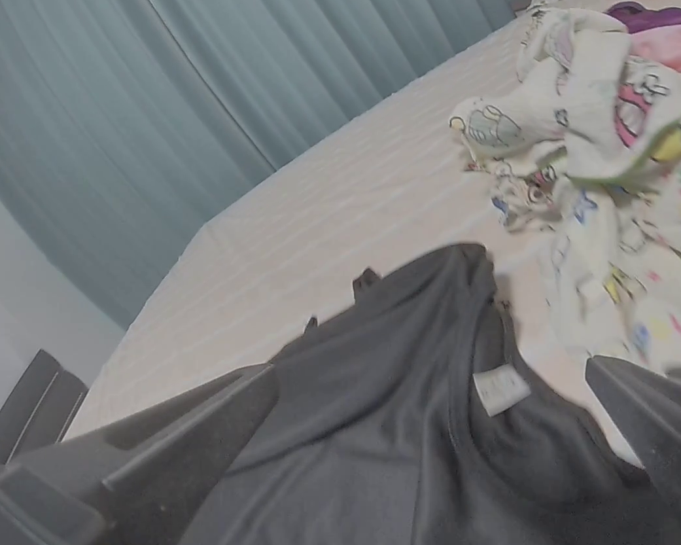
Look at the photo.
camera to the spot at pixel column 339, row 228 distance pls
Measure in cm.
48.8cm
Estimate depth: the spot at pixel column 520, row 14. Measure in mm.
1066mm
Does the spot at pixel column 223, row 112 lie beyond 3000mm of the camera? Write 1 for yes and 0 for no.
0
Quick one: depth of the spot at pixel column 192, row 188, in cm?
169.0cm
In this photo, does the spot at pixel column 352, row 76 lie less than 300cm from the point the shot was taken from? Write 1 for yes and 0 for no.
1
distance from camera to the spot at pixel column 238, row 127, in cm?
148.5cm
